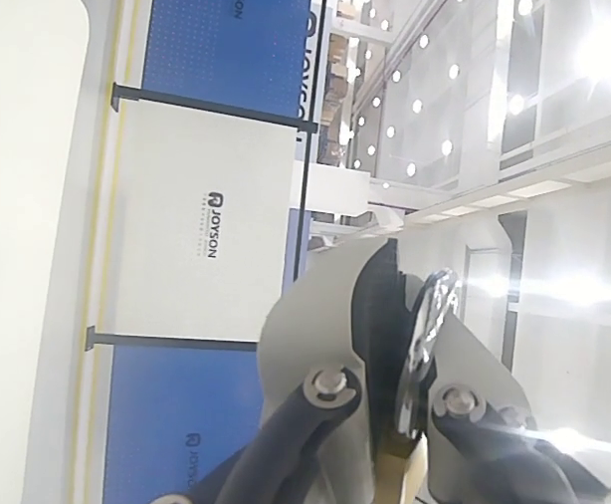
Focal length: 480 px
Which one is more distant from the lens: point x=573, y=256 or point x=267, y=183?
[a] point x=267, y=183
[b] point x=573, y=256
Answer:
[b]
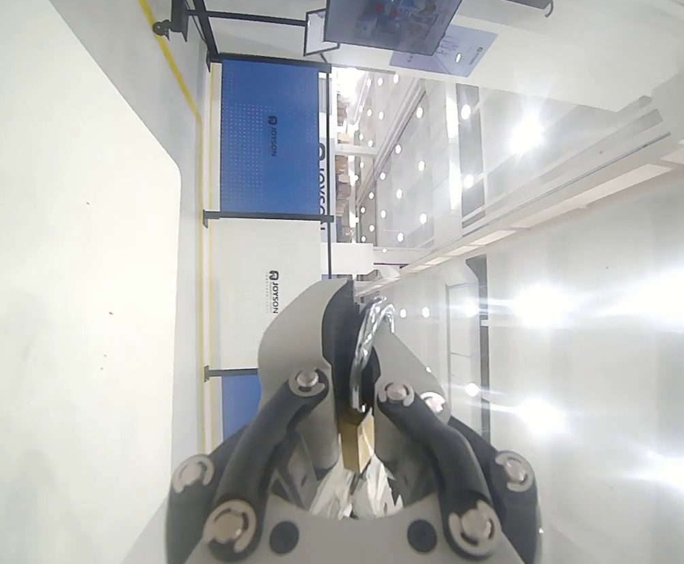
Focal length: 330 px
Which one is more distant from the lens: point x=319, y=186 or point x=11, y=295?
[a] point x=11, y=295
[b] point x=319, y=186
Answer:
[b]
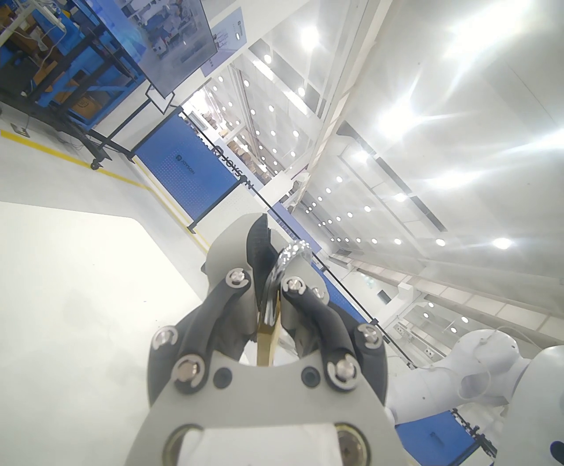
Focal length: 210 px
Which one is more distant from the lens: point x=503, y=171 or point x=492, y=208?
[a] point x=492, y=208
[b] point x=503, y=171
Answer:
[a]
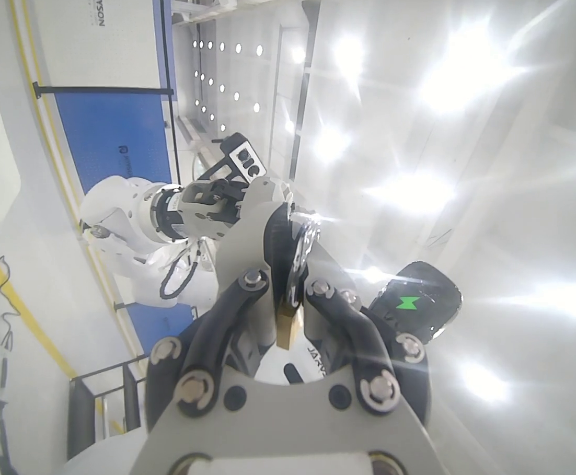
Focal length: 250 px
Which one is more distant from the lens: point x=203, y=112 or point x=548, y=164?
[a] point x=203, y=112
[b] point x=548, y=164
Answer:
[a]
